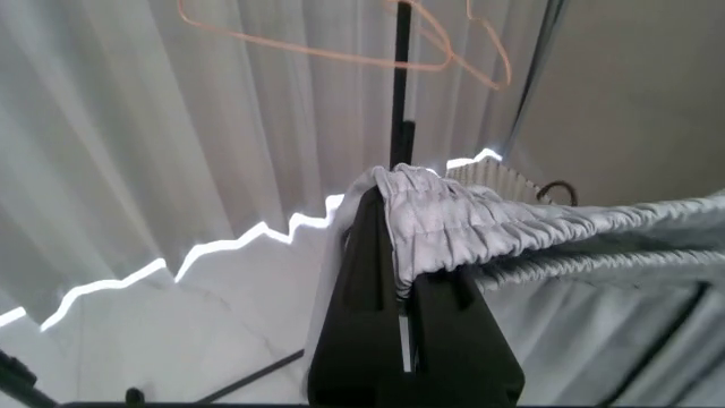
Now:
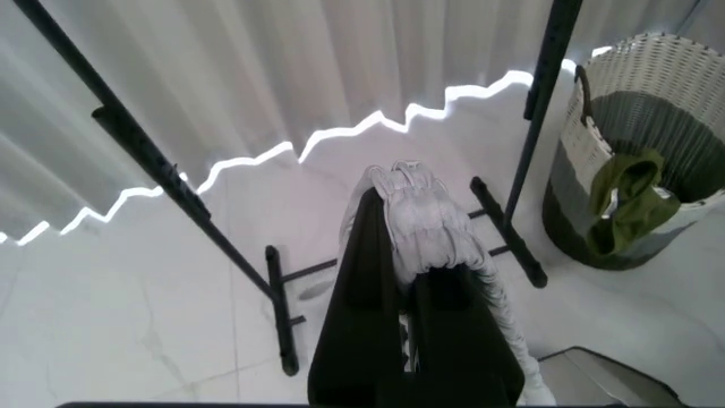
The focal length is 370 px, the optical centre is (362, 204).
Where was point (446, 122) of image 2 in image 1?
[330, 230]
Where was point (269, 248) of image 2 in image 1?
[131, 392]
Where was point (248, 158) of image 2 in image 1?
[114, 280]
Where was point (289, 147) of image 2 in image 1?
[163, 265]
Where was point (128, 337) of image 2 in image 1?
out of view
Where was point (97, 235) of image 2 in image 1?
out of view
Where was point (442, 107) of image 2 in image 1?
[324, 215]
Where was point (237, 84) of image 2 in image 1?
[100, 205]
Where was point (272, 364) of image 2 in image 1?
out of view
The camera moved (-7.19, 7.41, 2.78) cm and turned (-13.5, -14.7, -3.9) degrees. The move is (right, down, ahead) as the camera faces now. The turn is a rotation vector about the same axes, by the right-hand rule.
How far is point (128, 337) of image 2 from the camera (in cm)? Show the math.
In image 1: out of view, so can't triangulate
Estimated depth: about 111.6 cm
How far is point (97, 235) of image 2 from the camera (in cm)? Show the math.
In image 1: out of view, so can't triangulate
Estimated depth: about 135.4 cm
